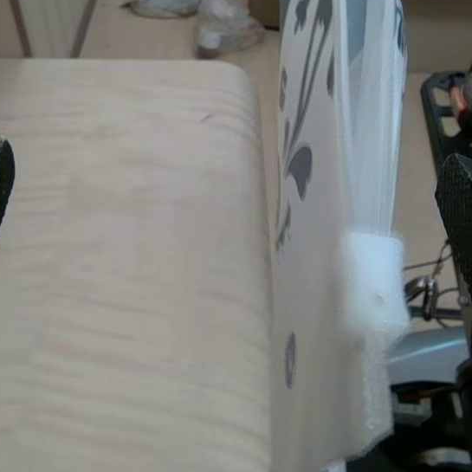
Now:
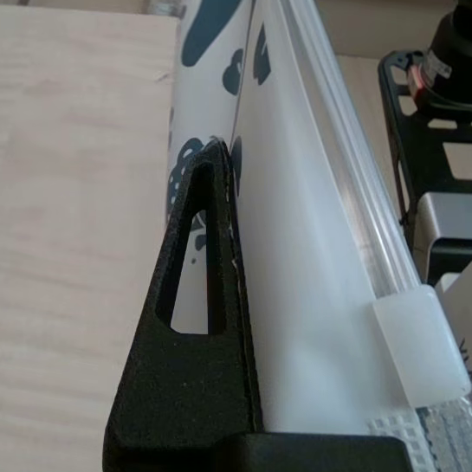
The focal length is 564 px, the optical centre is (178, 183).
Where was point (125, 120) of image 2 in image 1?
[172, 159]
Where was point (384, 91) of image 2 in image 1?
[426, 113]
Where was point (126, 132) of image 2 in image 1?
[173, 170]
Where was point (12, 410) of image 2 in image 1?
[80, 417]
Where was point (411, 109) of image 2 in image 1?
[455, 130]
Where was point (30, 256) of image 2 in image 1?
[92, 284]
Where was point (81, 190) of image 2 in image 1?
[135, 224]
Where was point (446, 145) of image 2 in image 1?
out of view
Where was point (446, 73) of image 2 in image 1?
out of view
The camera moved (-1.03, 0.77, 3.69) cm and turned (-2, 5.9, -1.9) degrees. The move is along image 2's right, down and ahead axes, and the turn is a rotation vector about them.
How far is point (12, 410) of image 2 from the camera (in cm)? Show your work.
Match in image 1: (80, 417)
Lens distortion: small
Corrected for the turn = (80, 417) rotated by (2, -5.9, 1.9) degrees = (13, 395)
Parallax in y = 395 - 410 = -15 px
Pixels from centre = 395 - 183 = 212 px
Depth = (focal length × move down - pixels from centre × move ahead) / parallax = (564 × 0.77 - 212 × 3.69) / (-15) = (434.28 - 782.28) / (-15) = -348 / (-15) = 23.2 cm
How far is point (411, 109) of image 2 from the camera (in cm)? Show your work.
Match in image 1: (455, 130)
Lens distortion: small
Corrected for the turn = (455, 130) rotated by (2, -5.9, 1.9) degrees = (389, 121)
Parallax in x = 389 - 411 = -22 px
Pixels from centre = 389 - 178 = 211 px
Depth = (focal length × move right - pixels from centre × move ahead) / parallax = (564 × (-1.03) - 211 × 3.69) / (-22) = (-580.92 - 778.59) / (-22) = -1359.51 / (-22) = 61.8 cm
